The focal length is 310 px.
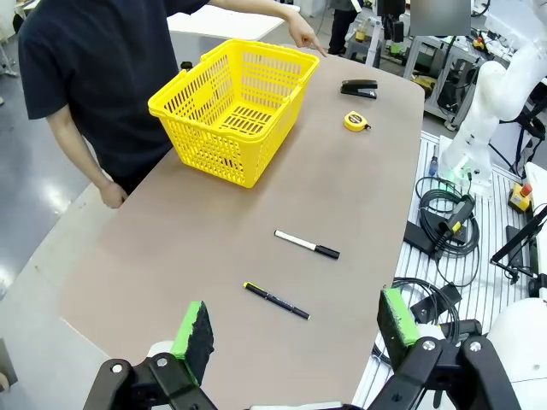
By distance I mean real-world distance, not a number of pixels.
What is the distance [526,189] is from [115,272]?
1.235m

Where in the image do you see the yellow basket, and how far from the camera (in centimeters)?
(235, 111), 83.8 centimeters

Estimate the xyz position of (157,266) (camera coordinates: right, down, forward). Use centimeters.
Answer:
(-22.4, 11.6, 56.9)

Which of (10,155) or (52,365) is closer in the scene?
(52,365)

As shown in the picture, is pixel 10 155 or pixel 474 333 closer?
pixel 474 333

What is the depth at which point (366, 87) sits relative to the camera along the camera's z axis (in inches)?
35.56

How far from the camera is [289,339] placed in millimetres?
503

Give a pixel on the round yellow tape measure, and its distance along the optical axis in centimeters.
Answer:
(356, 122), 81.8 centimeters

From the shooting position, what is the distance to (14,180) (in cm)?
182.8

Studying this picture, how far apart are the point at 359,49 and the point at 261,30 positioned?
1.545 m

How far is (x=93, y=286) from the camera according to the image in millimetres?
534

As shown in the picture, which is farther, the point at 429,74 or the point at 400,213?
the point at 429,74

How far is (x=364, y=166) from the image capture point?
74.5 centimetres

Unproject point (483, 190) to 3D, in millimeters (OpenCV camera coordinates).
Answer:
(726, -61, 893)

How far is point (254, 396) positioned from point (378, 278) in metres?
0.321

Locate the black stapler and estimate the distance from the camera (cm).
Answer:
[358, 90], 92.9 cm

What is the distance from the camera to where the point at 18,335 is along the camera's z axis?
3.907ft

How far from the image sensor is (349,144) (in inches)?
31.01

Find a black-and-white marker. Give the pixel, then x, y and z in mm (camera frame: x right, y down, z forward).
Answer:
(306,243), at (67, 72, 608)

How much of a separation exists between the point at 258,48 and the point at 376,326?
2.279 ft

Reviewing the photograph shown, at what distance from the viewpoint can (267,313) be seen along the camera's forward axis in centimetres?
52.9
